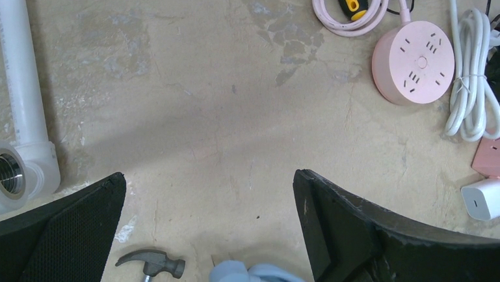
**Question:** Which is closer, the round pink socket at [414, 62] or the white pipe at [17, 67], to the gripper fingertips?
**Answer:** the white pipe

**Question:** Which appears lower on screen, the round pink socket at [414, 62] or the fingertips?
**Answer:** the fingertips

